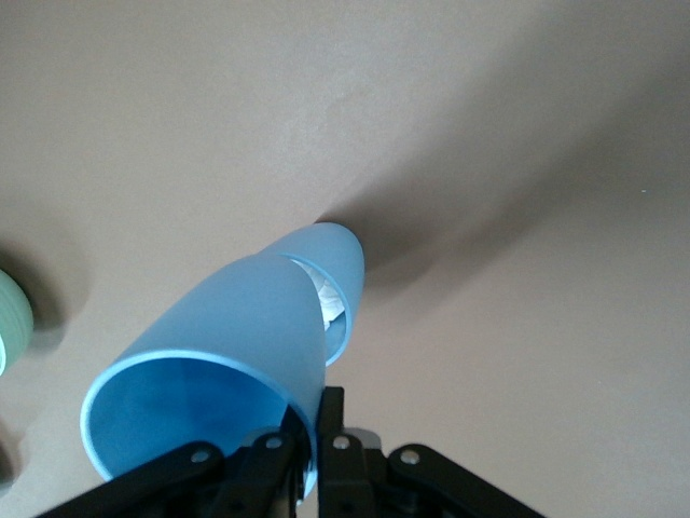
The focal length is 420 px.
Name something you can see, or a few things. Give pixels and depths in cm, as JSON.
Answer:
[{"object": "held cup", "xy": [215, 355], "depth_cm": 11.4}, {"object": "standing cup", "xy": [336, 274], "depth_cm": 24.2}]

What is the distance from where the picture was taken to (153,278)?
15.29 inches

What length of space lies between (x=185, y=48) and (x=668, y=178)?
34.4 centimetres

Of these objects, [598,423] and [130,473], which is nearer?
[130,473]

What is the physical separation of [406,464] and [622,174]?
0.26m

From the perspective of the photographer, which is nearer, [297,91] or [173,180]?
[297,91]

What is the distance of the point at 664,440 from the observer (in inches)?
13.11

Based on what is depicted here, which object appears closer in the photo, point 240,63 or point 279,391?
point 279,391

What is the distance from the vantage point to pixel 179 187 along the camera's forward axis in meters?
0.35

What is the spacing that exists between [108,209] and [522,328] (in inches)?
14.49

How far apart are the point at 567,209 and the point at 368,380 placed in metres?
0.21

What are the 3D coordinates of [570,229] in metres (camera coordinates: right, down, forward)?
(0.156, -0.022, 0.291)

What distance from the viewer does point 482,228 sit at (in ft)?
1.00

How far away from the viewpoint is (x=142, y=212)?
0.36 metres

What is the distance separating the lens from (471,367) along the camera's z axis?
348 millimetres

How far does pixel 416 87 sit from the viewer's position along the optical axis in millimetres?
280

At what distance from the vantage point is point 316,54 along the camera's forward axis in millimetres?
286

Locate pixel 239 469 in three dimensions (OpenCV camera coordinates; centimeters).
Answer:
(-2.7, 5.3, 10.5)
